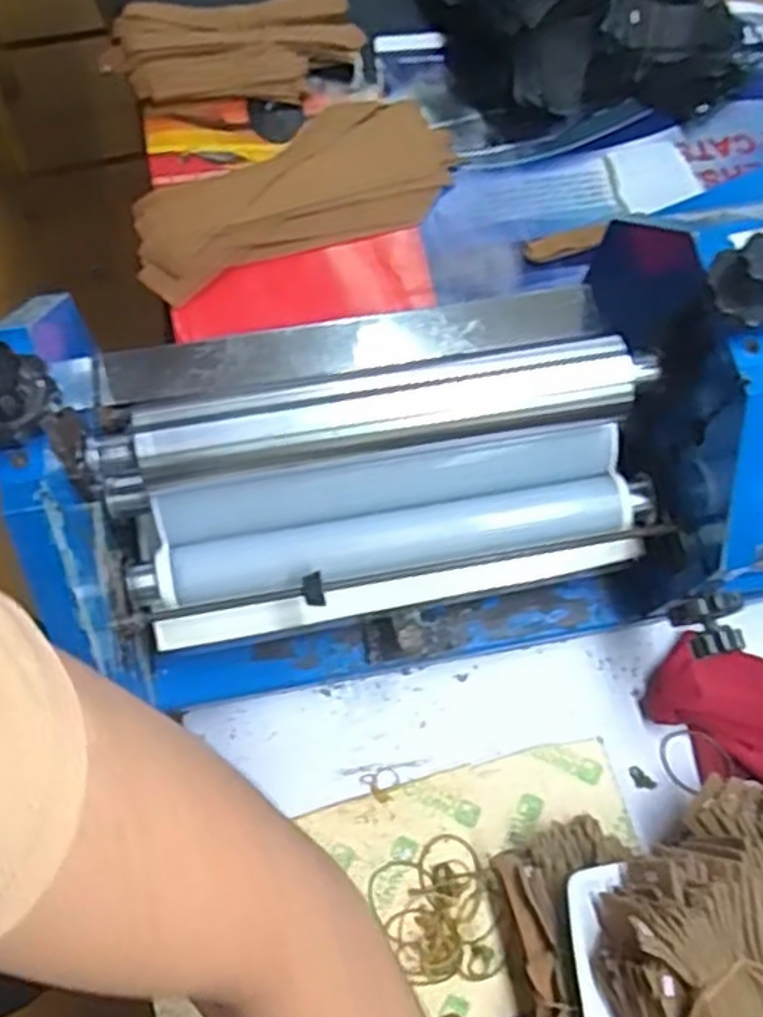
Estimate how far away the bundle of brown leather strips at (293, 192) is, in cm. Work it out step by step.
Edge pixels: (138, 247), (450, 141)
Physical size ~ 26.1 cm
Size in the image = sqrt((450 - 138)**2 + (247 - 141)**2) = 330 px
Focal length ~ 880 px
Distance = focal length * physical size / size in the image = 880 * 26.1 / 330 = 69.6 cm
